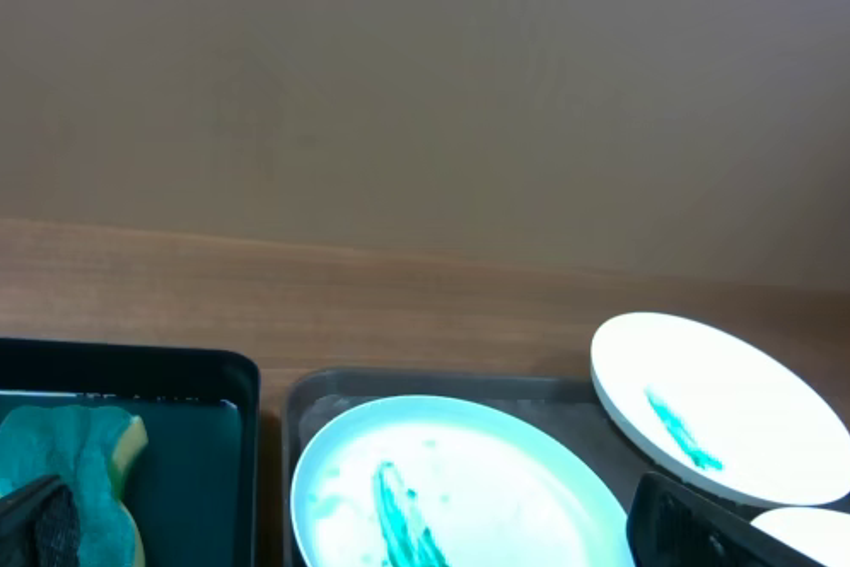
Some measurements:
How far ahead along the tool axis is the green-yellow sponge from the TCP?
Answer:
0.149 metres
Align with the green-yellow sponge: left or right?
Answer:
left
